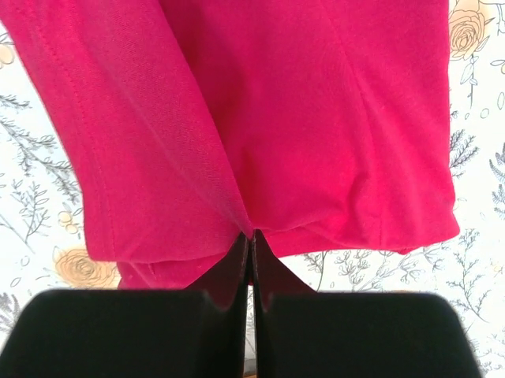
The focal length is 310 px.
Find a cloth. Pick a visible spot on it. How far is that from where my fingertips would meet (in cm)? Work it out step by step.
Where the fingertips would meet: at (249, 232), depth ≈ 14.9 cm
Cloth: at (265, 116), depth ≈ 18.5 cm
Forward = object depth − fingertip depth = 18.5 − 14.9 = 3.6 cm
Right of the fingertips ≈ 0.9 cm
Down from the fingertips ≈ -6.5 cm
Distance = √(forward² + right² + down²) = √(3.6² + 0.9² + (-6.5)²) = 7.5 cm
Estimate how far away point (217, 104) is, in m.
0.18
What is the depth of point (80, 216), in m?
0.22
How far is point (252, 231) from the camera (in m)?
0.13
